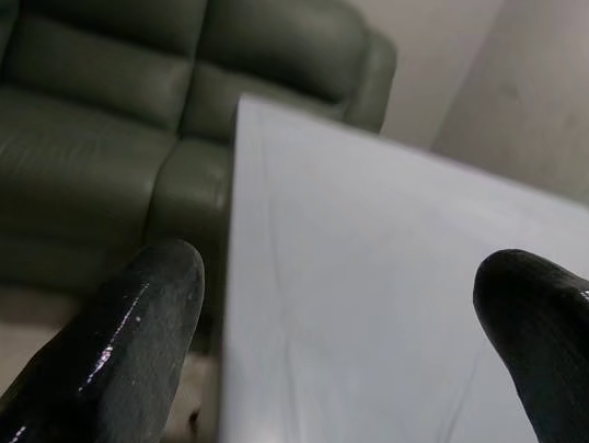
Pick the farther one: the spot at pixel (230, 333) or the spot at pixel (240, 116). Answer: the spot at pixel (240, 116)
Next, the distance between the spot at pixel (240, 116) and the spot at pixel (408, 390). No need to be exact. Answer: 18 in
Measure how far the spot at pixel (304, 283) and the spot at pixel (230, 333) are from each other. No need to be exact. Answer: 3 in
How far back from the lens is the spot at pixel (335, 314)? No need to be exact. Answer: 11 in
How much farther than the spot at pixel (334, 405) is the spot at pixel (484, 205) from the camera? No need to be exact. Answer: 17 in
Estimate, in the real 3D scene, the distance from the spot at pixel (484, 205) to the spot at pixel (335, 314). No need to be exact. Answer: 18 in
Is the spot at pixel (408, 390) in front of the spot at pixel (304, 283), as seen from the camera? True or false? Answer: true
